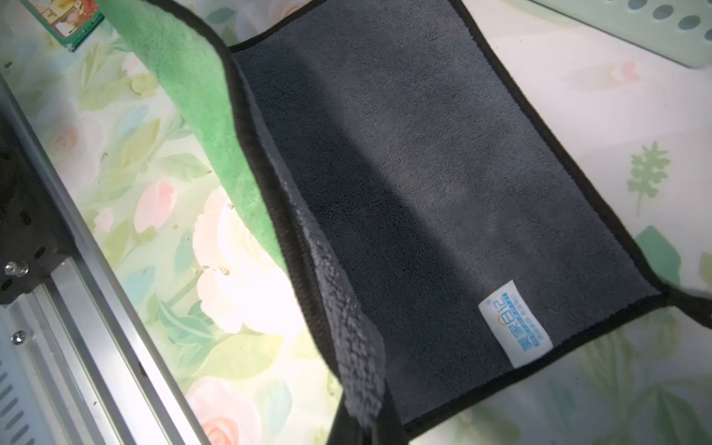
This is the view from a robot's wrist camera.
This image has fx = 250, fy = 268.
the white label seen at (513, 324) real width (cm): 2.6
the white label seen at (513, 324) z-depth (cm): 15.4
